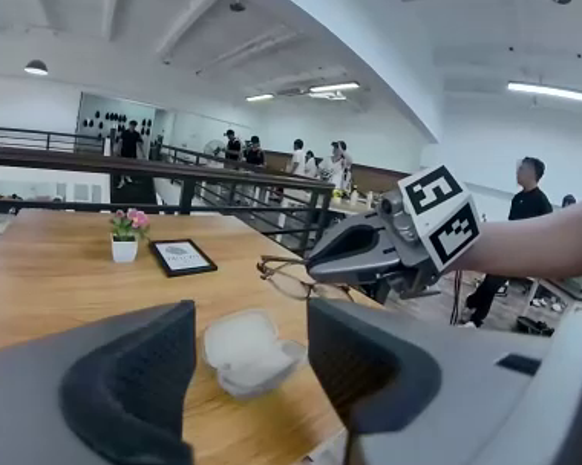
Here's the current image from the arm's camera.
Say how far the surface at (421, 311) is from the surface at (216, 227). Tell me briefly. They're about 2.23 meters apart.
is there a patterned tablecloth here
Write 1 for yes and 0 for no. 0
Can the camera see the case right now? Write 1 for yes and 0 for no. 1
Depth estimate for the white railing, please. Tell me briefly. I'd need a view that shows the white railing, and this one doesn't.
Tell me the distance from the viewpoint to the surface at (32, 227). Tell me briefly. Looks like 0.47 meters.
